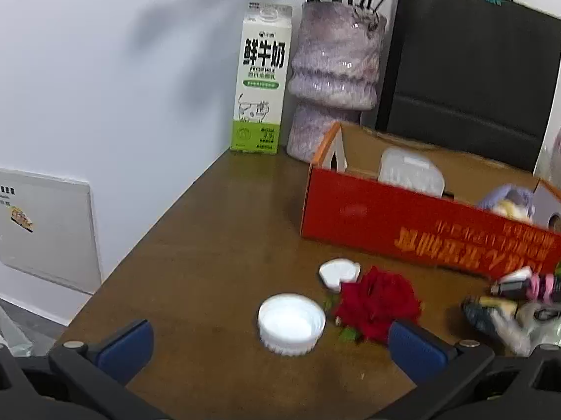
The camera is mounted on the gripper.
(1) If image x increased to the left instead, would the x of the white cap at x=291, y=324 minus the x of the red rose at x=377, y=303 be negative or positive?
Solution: positive
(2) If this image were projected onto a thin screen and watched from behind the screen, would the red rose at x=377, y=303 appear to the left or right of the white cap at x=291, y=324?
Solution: left
